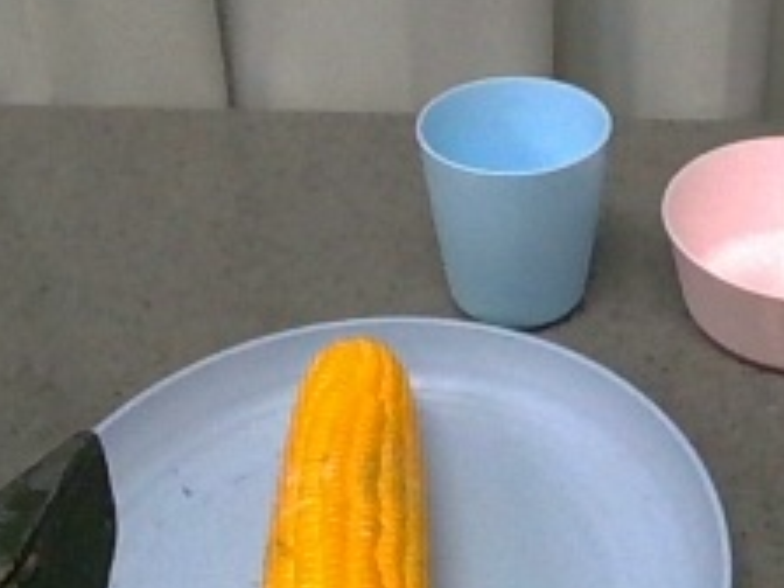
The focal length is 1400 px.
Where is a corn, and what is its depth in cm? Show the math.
Pixel: (341, 540)
Edge pixels: (267, 556), (428, 556)
Size in pixels = 428 − 267 = 161 px
Actual size ≈ 4.7 cm
Depth = focal length × actual size ÷ size in pixels = 1400 × 4.7 ÷ 161 = 40.9 cm
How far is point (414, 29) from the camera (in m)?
0.71
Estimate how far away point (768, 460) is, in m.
0.51
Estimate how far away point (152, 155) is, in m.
0.70
